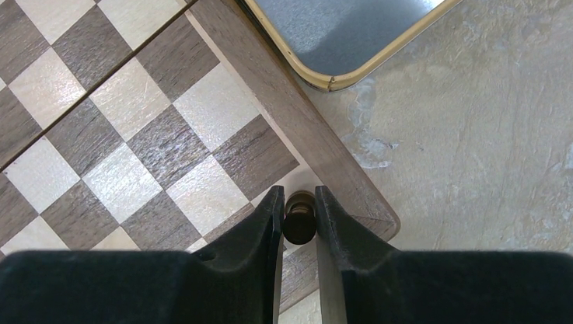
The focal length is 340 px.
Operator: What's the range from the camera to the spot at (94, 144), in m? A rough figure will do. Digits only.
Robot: 0.17
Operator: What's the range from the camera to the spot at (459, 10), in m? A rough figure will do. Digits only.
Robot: 0.17
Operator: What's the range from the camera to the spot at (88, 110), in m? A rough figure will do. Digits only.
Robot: 0.17
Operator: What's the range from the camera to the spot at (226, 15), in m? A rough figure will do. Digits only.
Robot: 0.15
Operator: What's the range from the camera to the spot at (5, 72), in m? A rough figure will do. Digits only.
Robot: 0.17
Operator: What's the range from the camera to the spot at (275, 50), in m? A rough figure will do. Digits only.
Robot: 0.15
